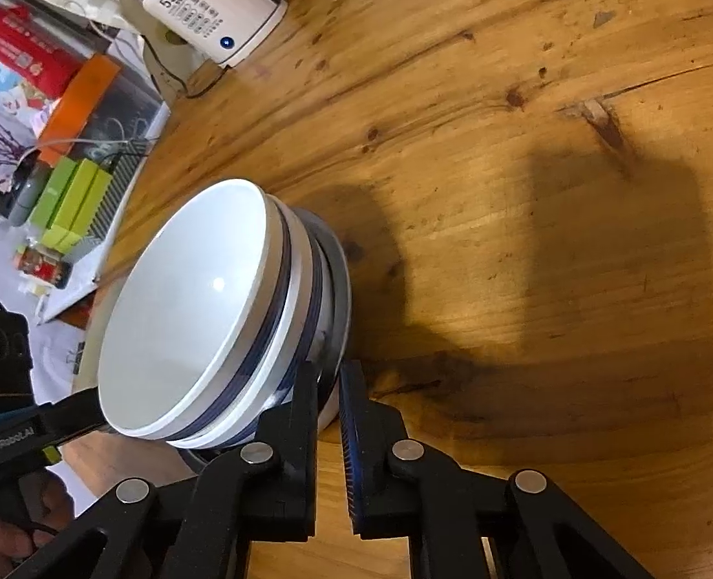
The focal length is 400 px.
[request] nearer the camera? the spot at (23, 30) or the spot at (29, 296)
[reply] spot at (23, 30)
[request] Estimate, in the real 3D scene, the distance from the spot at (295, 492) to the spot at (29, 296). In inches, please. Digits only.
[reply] 54.6
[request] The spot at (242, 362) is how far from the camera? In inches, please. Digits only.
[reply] 4.6
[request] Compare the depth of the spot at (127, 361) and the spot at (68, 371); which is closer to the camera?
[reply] spot at (127, 361)
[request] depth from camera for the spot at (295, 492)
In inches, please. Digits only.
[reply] 2.8
